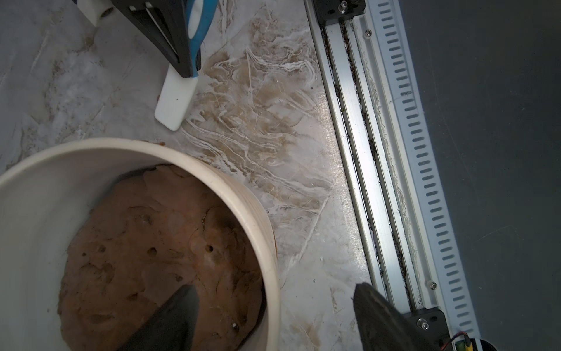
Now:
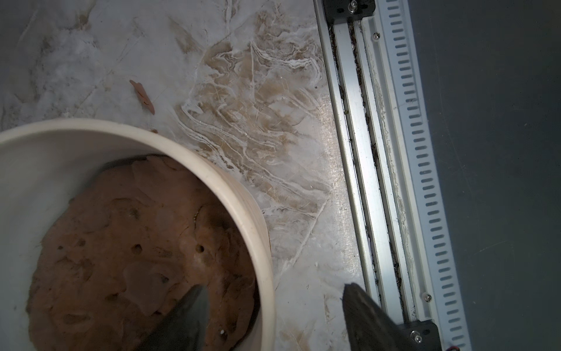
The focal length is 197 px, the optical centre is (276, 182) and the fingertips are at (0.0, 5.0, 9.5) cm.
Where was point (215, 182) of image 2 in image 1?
[219, 186]
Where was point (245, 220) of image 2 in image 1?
[248, 218]
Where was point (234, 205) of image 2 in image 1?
[237, 206]
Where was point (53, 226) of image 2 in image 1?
[77, 235]
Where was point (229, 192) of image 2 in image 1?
[232, 195]
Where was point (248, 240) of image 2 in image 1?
[252, 238]
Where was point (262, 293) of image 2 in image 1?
[267, 284]
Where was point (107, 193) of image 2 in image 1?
[122, 202]
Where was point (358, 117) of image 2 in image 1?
[355, 114]
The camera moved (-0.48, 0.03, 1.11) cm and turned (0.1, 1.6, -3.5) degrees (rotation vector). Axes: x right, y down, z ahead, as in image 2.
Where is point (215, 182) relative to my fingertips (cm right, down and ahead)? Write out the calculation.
Same point in image 1: (219, 186)
Lens distortion: small
Corrected for the turn = (219, 186) rotated by (-0.1, -1.6, 3.5) degrees = (213, 183)
Shift in x = 213 - 215 = -2 px, too small to triangulate
Depth by eye ≈ 10.6 cm
Right of the camera = (x - centre x) · depth / focal length = (215 - 276) · 10.6 / 197 = -3.3 cm
Down from the camera = (y - centre y) · depth / focal length = (182 - 182) · 10.6 / 197 = 0.0 cm
From the fingertips = (right, down, depth) - fingertips = (-3.3, 0.0, 10.6) - (0.0, 5.0, 9.5) = (-3.3, -5.0, 1.1) cm
Between the fingers? no
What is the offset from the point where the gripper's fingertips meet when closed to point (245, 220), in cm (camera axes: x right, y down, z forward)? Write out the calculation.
Same point in image 1: (248, 218)
Lens distortion: small
Corrected for the turn = (248, 218) rotated by (-0.1, -1.6, 3.5) degrees = (240, 217)
Shift in x = 240 - 245 = -5 px, too small to triangulate
Depth by eye ≈ 10.6 cm
Right of the camera = (x - centre x) · depth / focal length = (245 - 276) · 10.6 / 197 = -1.7 cm
Down from the camera = (y - centre y) · depth / focal length = (220 - 182) · 10.6 / 197 = 2.0 cm
From the fingertips = (right, down, depth) - fingertips = (-1.7, 2.0, 10.6) - (0.0, 5.0, 9.5) = (-1.7, -3.0, 1.1) cm
Between the fingers? no
